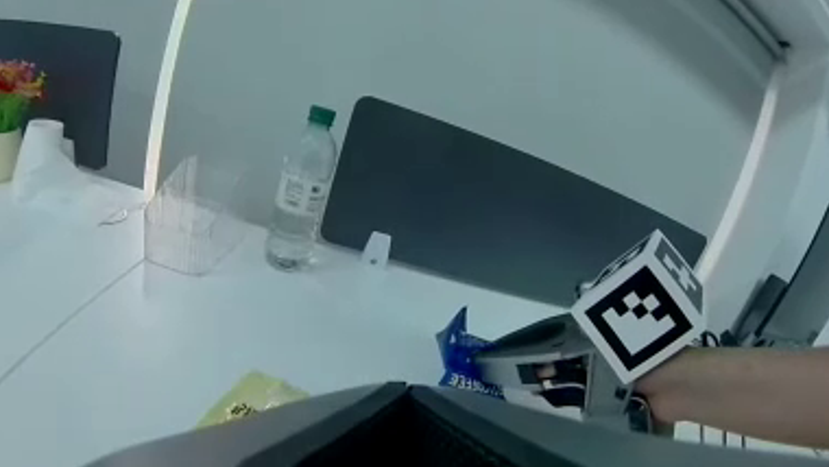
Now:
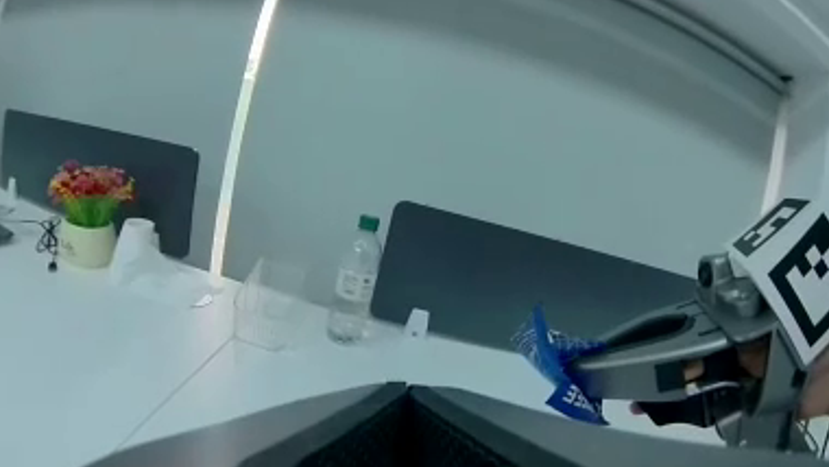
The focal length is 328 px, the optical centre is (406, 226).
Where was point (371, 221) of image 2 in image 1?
[325, 113]
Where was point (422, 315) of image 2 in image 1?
[383, 240]
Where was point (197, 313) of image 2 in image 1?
[106, 231]
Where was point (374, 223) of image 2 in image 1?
[327, 117]
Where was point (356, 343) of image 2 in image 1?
[301, 270]
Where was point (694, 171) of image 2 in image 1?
[683, 116]
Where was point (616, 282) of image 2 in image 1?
[603, 217]
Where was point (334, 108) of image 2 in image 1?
[292, 0]
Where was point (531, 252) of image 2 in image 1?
[515, 171]
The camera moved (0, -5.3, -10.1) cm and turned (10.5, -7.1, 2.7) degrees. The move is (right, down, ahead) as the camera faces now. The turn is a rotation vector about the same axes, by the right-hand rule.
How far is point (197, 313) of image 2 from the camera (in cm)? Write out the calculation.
Same point in image 1: (106, 231)
Lens distortion: too large to triangulate
Depth ≈ 49.0 cm
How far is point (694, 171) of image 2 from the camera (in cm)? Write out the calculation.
Same point in image 1: (683, 116)
Lens distortion: too large to triangulate
Depth ≈ 81.3 cm
